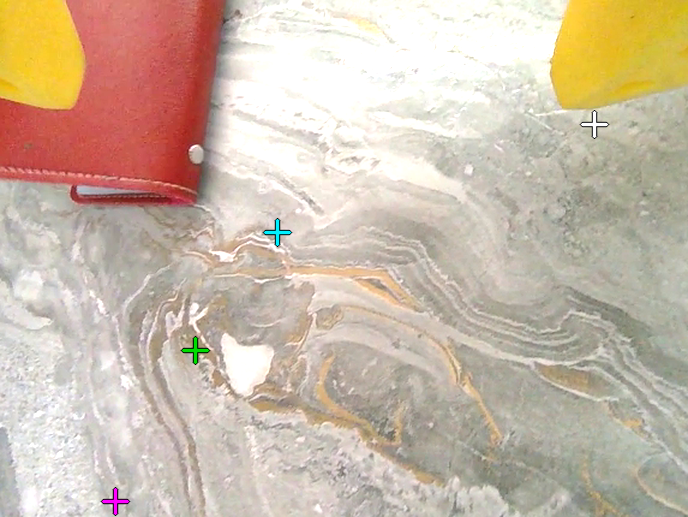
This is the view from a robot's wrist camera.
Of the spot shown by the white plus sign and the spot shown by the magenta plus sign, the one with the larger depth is the spot shown by the magenta plus sign.
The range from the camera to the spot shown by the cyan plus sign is 6.0 inches.
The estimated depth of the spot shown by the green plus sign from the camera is 6.3 inches.
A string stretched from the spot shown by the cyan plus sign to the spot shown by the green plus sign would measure 2.0 inches.
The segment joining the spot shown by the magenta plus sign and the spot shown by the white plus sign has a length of 7.7 inches.
